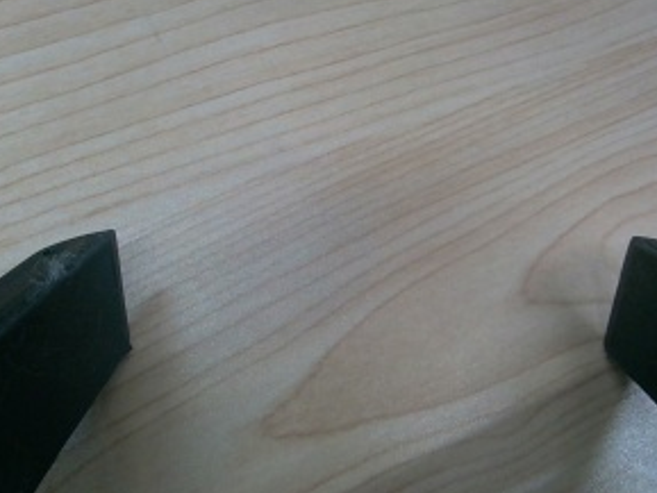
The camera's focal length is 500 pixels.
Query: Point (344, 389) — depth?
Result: 9.3 centimeters
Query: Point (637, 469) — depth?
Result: 8.9 centimeters
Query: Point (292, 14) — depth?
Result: 13.2 centimeters
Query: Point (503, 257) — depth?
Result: 10.5 centimeters
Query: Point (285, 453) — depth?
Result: 8.8 centimeters
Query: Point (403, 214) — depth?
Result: 10.8 centimeters
